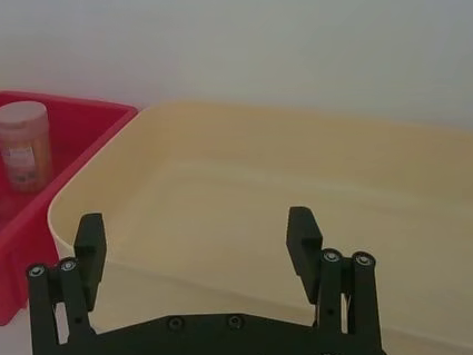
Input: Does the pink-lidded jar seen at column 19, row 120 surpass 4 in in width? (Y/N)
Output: N.
